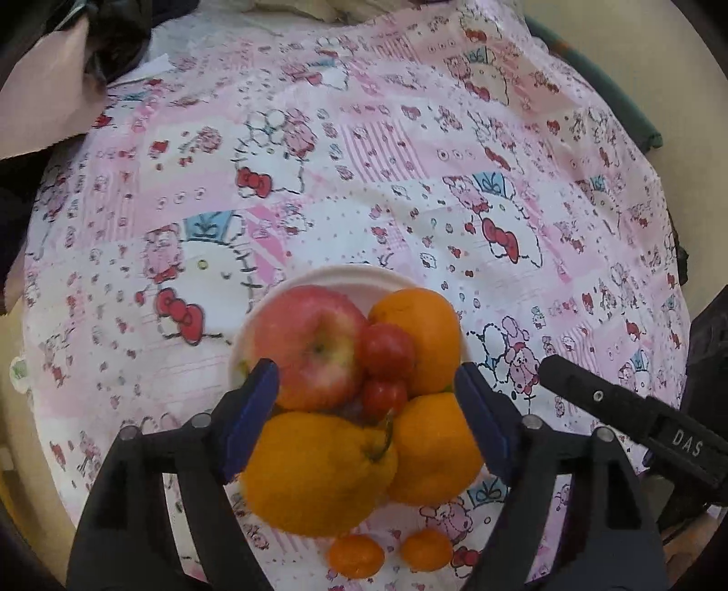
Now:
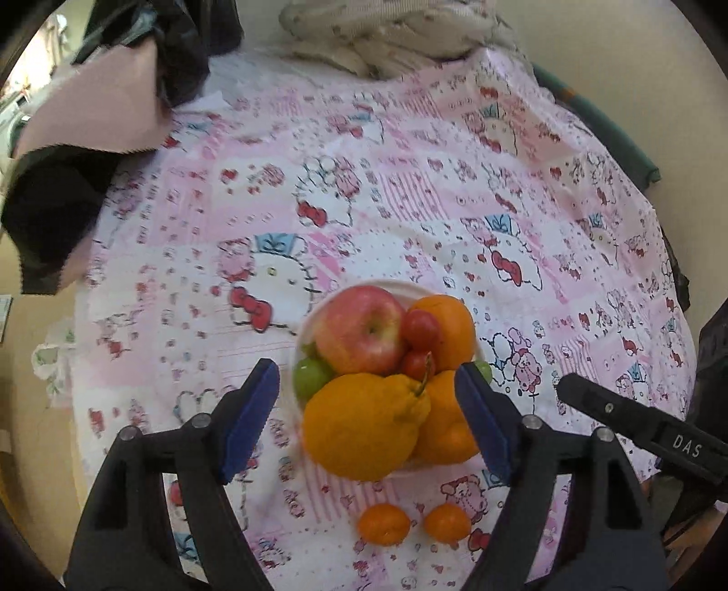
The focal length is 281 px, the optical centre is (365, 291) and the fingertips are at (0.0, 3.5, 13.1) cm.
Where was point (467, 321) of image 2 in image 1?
[448, 320]
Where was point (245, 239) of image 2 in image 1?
[173, 225]
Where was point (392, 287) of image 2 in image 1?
[353, 275]
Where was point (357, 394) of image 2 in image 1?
[299, 449]
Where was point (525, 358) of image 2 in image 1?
[521, 354]
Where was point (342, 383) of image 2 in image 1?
[283, 426]
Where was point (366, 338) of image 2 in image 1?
[311, 363]
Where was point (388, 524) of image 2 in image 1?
[358, 560]
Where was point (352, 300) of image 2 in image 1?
[294, 310]
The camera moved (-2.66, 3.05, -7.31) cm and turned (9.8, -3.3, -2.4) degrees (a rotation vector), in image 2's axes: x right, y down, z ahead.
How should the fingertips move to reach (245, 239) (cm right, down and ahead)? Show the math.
Match in image 1: (173, 225)
Lens distortion: too large to triangulate
Depth by eye ≈ 31.5 cm
Right of the camera ≈ -14.7 cm
Down from the camera ≈ -6.3 cm
From the fingertips = (right, down, depth) - fingertips = (-14.7, -6.3, 31.5) - (0.0, 3.5, 13.1) = (-14.7, -9.8, 18.4) cm
Between the fingers? no
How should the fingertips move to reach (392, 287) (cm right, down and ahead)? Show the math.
Match in image 1: (353, 275)
Lens distortion: small
Without the rotation = (353, 275) rotated by (-9.8, 3.3, 2.4) degrees = (369, 323)
Shift in y = 323 - 287 = 36 px
Pixels from centre = 323 - 291 = 32 px
Depth = (focal length · move down - pixels from centre · move ahead) / shift = (281 · 3.05 - 32 · (-7.31)) / 36 = (857.05 - (-233.92)) / 36 = 1090.97 / 36 = 30.3 cm
Right of the camera = (x - centre x) · depth / focal length = (392 - 365) · 30.3 / 281 = 2.9 cm
Down from the camera = (y - centre y) · depth / focal length = (287 - 291) · 30.3 / 281 = -0.4 cm
From the fingertips = (right, down, depth) - fingertips = (2.9, -0.4, 30.3) - (0.0, 3.5, 13.1) = (2.9, -3.9, 17.2) cm
Between the fingers? no
